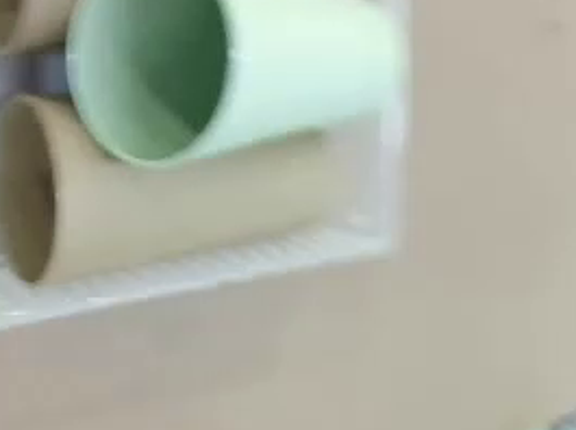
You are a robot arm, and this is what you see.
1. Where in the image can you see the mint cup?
(x=253, y=46)
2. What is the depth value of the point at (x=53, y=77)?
37.3 cm
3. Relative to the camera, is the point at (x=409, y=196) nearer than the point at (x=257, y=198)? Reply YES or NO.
NO
